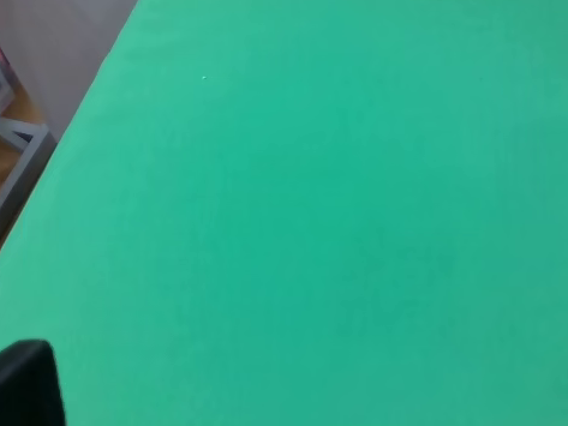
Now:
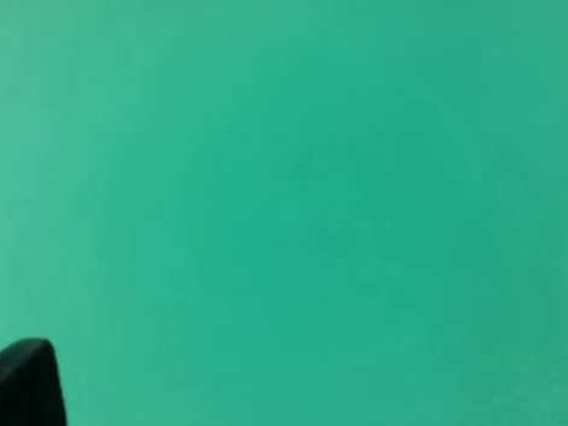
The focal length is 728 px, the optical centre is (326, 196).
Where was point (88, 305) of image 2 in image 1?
[197, 233]
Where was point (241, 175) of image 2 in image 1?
[372, 176]
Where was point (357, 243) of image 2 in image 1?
[459, 270]
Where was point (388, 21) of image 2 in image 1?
[548, 98]
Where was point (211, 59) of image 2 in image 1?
[378, 75]
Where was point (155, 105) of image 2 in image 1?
[316, 94]
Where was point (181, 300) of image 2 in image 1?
[282, 260]
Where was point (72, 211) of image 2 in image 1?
[213, 152]
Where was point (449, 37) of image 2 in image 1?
out of view
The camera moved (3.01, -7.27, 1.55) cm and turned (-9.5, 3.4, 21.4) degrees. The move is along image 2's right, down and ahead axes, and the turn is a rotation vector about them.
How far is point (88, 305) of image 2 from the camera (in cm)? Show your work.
In image 1: (197, 233)
Lens distortion: small
With the camera's turn undone = (197, 233) rotated by (9.5, -3.4, -21.4) degrees = (153, 168)
Disparity in y = 168 - 305 = -137 px
Pixels from centre = 168 - 196 = -28 px
Depth = (focal length × move down - pixels from centre × move ahead) / disparity = (728 × (-7.27) - (-28) × 1.55) / (-137) = (-5292.56 - (-43.4)) / (-137) = -5249.16 / (-137) = 38.3 cm
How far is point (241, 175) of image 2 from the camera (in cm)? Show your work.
In image 1: (372, 176)
Lens distortion: small
With the camera's turn undone = (372, 176) rotated by (9.5, -3.4, -21.4) degrees = (297, 49)
Disparity in y = 49 - 175 = -126 px
Pixels from centre = 49 - 196 = -147 px
Depth = (focal length × move down - pixels from centre × move ahead) / disparity = (728 × (-7.27) - (-147) × 1.55) / (-126) = (-5292.56 - (-227.85)) / (-126) = -5064.71 / (-126) = 40.2 cm
